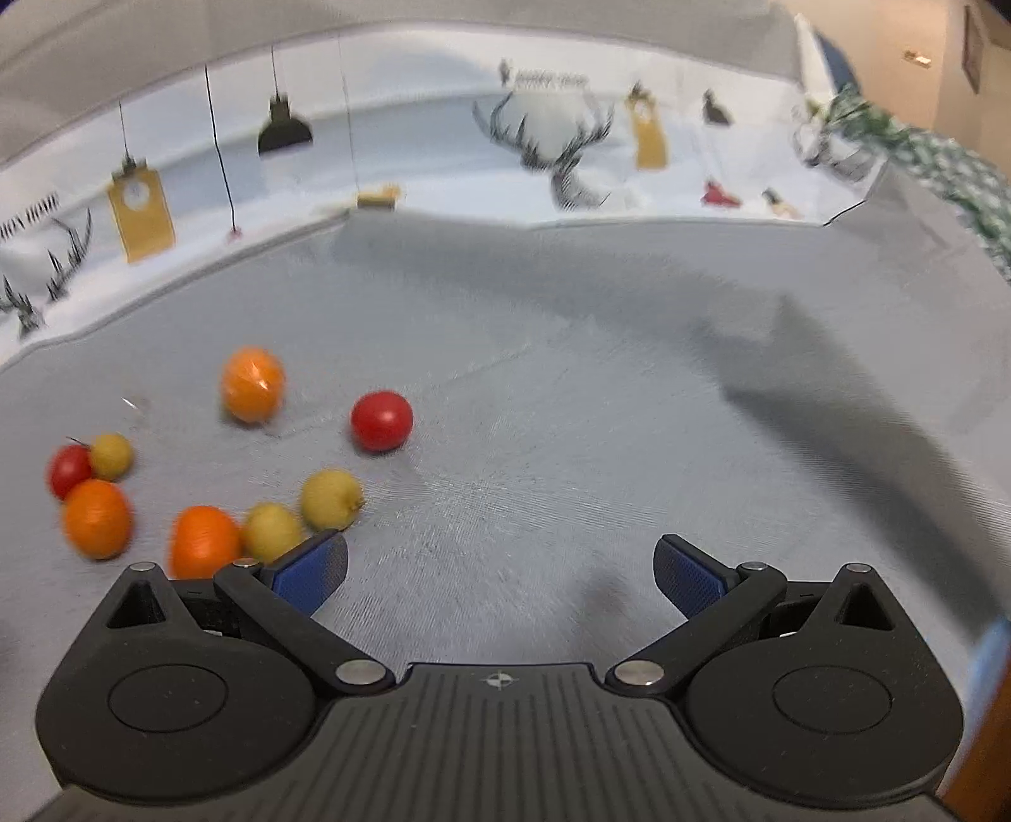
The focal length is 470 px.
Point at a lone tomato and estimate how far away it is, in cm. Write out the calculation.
Location: (382, 420)
Edge pixels: (350, 427), (413, 416)
Apparent size = sqrt((413 - 350)^2 + (427 - 416)^2) = 64 px
Actual size ≈ 3.0 cm
Depth = focal length * actual size / apparent size = 470 * 3.0 / 64 = 22.0 cm
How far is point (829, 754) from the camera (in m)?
0.034
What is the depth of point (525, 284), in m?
0.313
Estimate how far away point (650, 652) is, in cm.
6.2
